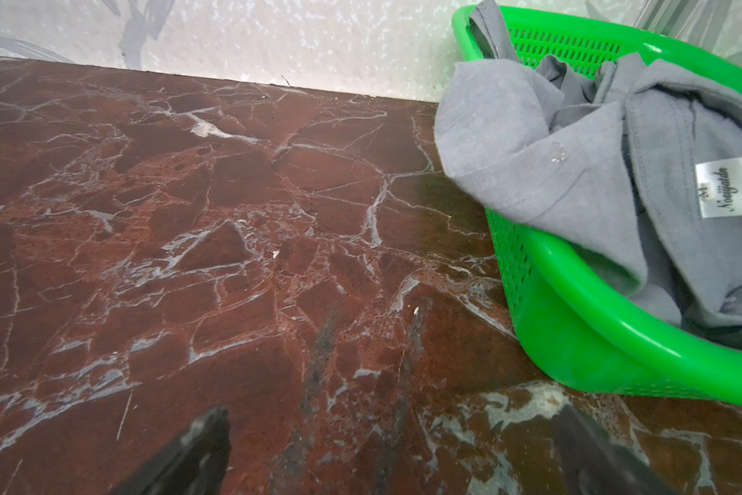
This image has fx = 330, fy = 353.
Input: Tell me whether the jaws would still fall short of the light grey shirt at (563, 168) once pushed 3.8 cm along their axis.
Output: Yes
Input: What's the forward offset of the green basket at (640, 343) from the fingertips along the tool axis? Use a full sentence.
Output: Along the gripper's pointing direction, the green basket at (640, 343) lies ahead of the fingertips by 1.3 cm.
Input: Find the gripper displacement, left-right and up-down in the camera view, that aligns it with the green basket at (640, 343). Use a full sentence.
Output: Before approaching the green basket at (640, 343), the arm must first move 7.9 cm to the right and 1.4 cm up.
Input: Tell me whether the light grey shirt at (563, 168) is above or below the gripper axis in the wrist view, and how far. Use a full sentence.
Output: Viewed through the wrist-mounted camera, the light grey shirt at (563, 168) is displaced vertically from the gripper's boresight by 5.3 cm up.
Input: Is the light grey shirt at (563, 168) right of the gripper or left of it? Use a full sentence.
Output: Relative to the end effector, the light grey shirt at (563, 168) falls on the right.
